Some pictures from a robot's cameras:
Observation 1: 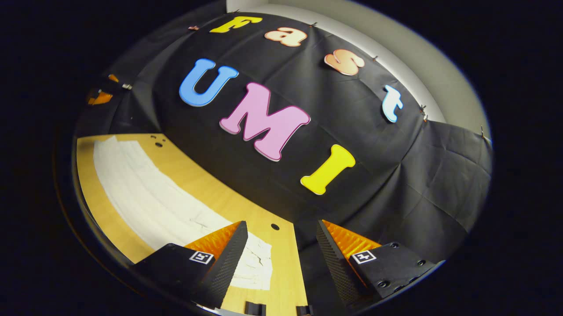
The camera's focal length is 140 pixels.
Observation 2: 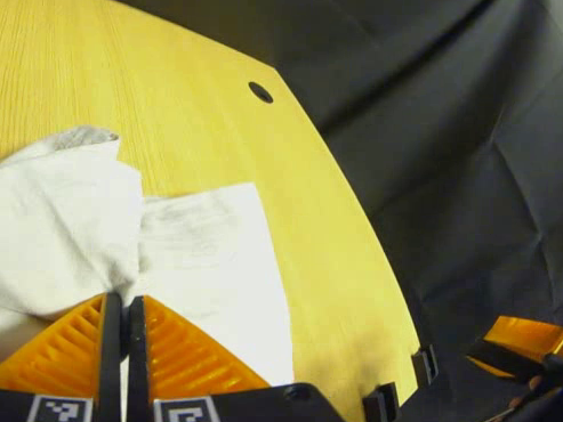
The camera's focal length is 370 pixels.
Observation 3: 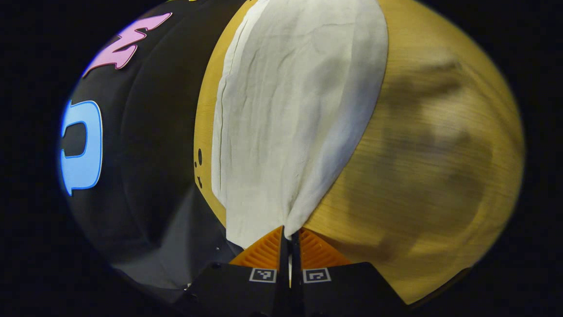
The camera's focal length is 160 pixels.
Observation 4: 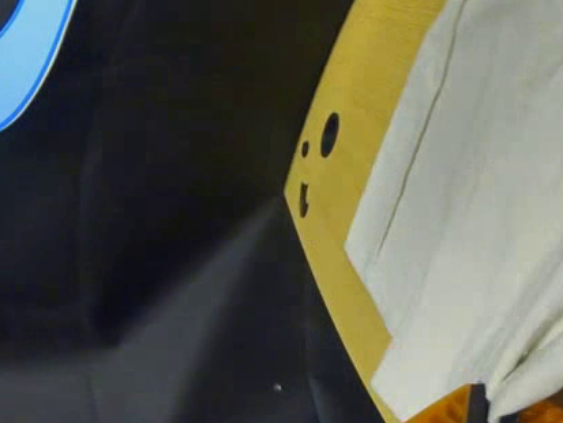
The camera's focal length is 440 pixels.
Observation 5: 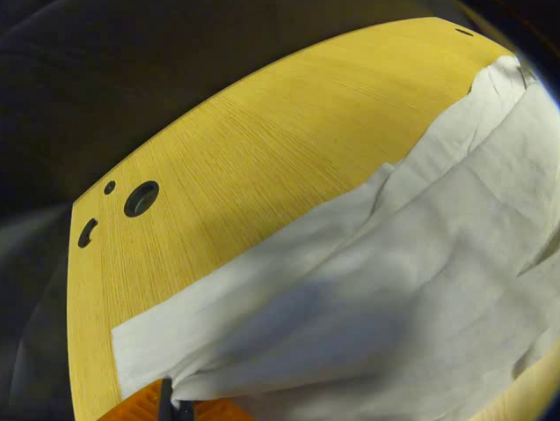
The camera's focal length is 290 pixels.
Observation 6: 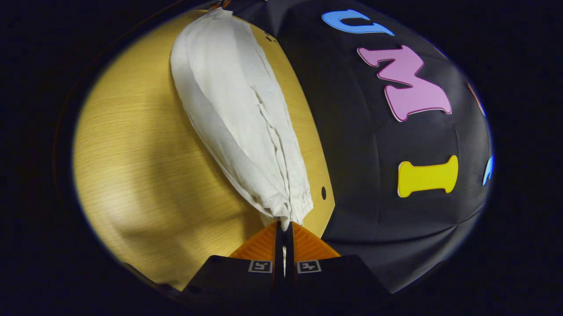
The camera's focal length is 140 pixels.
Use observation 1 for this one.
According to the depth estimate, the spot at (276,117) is 639 millimetres from the camera.
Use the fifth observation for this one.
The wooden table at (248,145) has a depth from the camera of 299 millimetres.
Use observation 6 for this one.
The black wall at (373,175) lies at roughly 504 millimetres from the camera.
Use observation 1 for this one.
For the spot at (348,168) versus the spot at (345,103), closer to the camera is the spot at (345,103).
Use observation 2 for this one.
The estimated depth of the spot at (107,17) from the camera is 402 millimetres.
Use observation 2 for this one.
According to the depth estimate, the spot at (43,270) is 151 millimetres from the camera.
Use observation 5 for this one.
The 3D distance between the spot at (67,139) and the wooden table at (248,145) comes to 249 millimetres.
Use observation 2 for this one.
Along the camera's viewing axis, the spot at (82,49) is 328 millimetres out.
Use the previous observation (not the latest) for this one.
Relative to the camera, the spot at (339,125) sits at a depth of 269 millimetres.
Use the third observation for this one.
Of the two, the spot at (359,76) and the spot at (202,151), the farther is the spot at (202,151).
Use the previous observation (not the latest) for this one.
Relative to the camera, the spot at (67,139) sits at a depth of 296 millimetres.
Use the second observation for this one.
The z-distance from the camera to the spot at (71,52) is 312 millimetres.
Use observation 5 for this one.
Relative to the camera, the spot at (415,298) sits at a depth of 131 millimetres.
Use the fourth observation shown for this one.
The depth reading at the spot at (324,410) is 604 millimetres.
